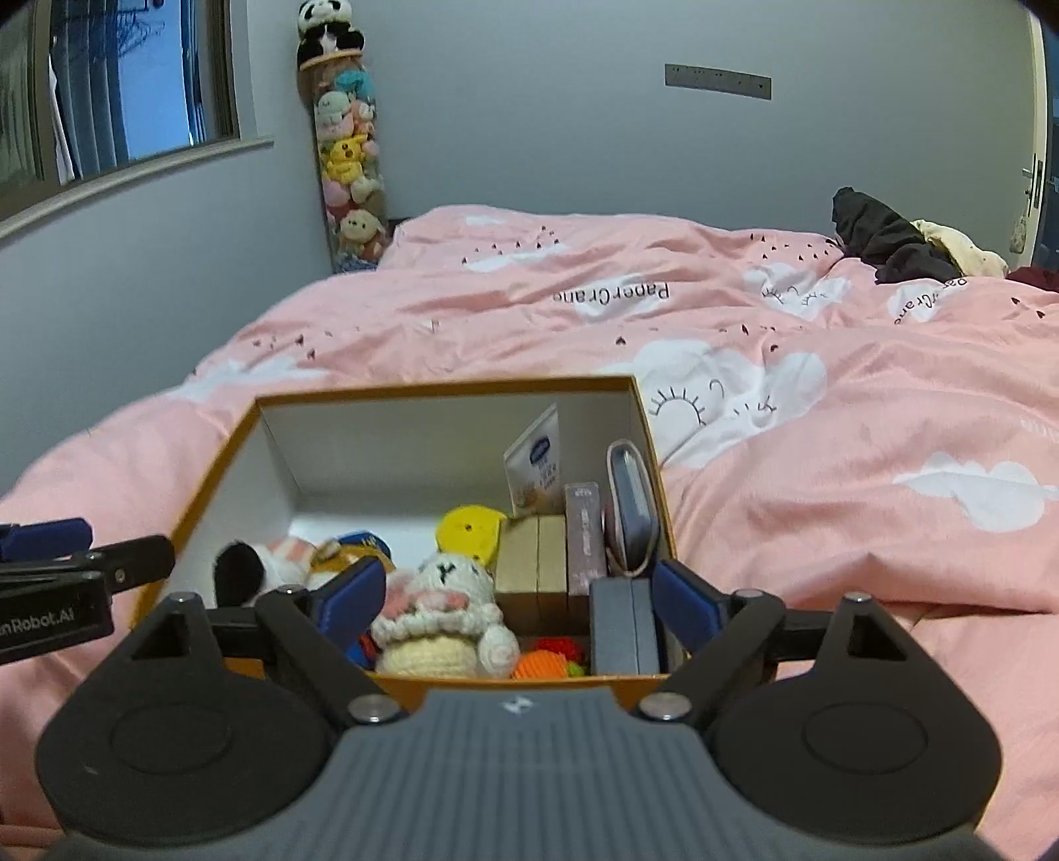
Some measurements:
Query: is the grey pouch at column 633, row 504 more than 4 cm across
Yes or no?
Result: no
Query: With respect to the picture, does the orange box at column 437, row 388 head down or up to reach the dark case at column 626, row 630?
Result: down
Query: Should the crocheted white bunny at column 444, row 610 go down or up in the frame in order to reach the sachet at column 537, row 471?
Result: up
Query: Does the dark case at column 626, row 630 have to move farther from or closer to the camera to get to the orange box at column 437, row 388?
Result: farther
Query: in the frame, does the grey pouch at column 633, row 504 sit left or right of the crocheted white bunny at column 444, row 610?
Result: right
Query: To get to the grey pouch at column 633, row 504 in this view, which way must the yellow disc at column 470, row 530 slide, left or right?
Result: right
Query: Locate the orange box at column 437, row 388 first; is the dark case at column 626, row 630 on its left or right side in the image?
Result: right
